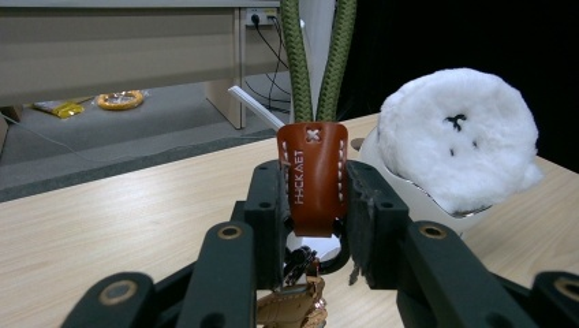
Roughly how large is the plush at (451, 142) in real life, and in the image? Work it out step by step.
Actual size: about 14.4 cm
Opposite edges: (387, 166), (531, 114)
Size in pixels = sqrt((531 - 387)^2 + (166 - 114)^2) = 153 px
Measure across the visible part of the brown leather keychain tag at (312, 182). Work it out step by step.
Actual size: about 3.8 cm
Opposite edges: (312, 122), (312, 235)
Size in pixels = 235 - 122 = 113 px
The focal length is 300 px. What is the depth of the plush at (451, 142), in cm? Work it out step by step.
Depth = focal length * actual size / size in pixels = 300 * 14.4 / 153 = 28.2 cm
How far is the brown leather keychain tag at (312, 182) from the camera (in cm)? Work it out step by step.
Depth = focal length * actual size / size in pixels = 300 * 3.8 / 113 = 10.1 cm
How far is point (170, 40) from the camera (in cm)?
127.7
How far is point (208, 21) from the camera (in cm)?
131.5
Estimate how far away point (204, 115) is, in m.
1.80
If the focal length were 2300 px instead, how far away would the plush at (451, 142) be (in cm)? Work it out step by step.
Depth = focal length * actual size / size in pixels = 2300 * 14.4 / 153 = 216.5 cm
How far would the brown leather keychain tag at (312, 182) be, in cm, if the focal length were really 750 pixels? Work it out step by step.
Depth = focal length * actual size / size in pixels = 750 * 3.8 / 113 = 25.2 cm
